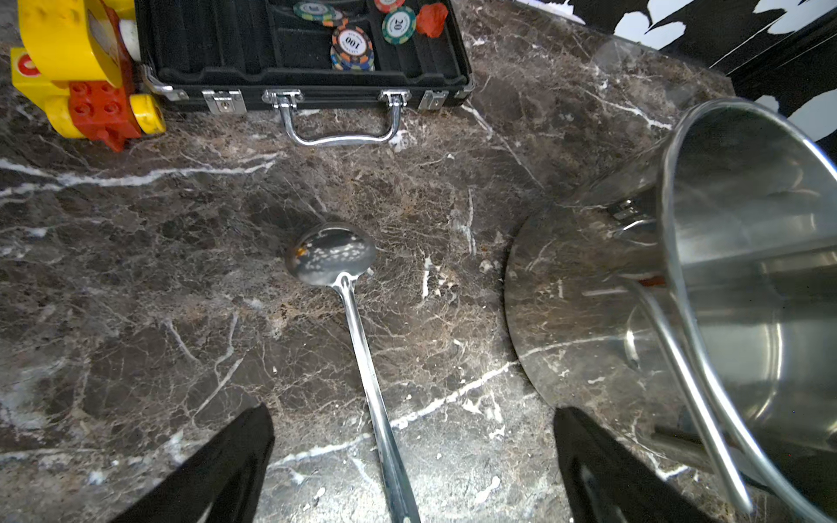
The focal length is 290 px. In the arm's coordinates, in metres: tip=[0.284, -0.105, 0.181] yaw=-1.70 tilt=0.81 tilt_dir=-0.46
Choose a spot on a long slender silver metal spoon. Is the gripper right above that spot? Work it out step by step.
Long slender silver metal spoon: at (360, 344)
Spot straight below the gripper: (347, 374)
Error right in the image ~ 0.008 m
Error up in the image ~ 0.023 m
Image right, in the arm's axes = (cos(yaw), sin(yaw)) = (cos(-1.70), sin(-1.70)) = (-0.129, -0.992)
Image up, in the arm's axes = (-sin(yaw), cos(yaw)) = (0.992, -0.129)
Move = error right * image right + error up * image up = 0.008 * (-0.129, -0.992) + 0.023 * (0.992, -0.129) = (0.022, -0.011) m
New position = tip + move = (0.284, -0.105) + (0.022, -0.011) = (0.306, -0.116) m
Distance to move = sqrt(0.022**2 + (-0.011)**2) = 0.025 m
Lined up (within 0.02 m)? 0.025 >= 0.02, so no
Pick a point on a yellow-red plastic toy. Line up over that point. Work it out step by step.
Yellow-red plastic toy: at (77, 68)
Spot straight below the gripper: (347, 374)
Error right in the image ~ -0.188 m
Error up in the image ~ 0.183 m
Image right, in the arm's axes = (cos(yaw), sin(yaw)) = (cos(-1.70), sin(-1.70)) = (-0.129, -0.992)
Image up, in the arm's axes = (-sin(yaw), cos(yaw)) = (0.992, -0.129)
Move = error right * image right + error up * image up = -0.188 * (-0.129, -0.992) + 0.183 * (0.992, -0.129) = (0.206, 0.163) m
New position = tip + move = (0.284, -0.105) + (0.206, 0.163) = (0.490, 0.058) m
Distance to move = sqrt(0.206**2 + 0.163**2) = 0.263 m
Lined up before moving (within 0.02 m)? 0.263 >= 0.02, so no
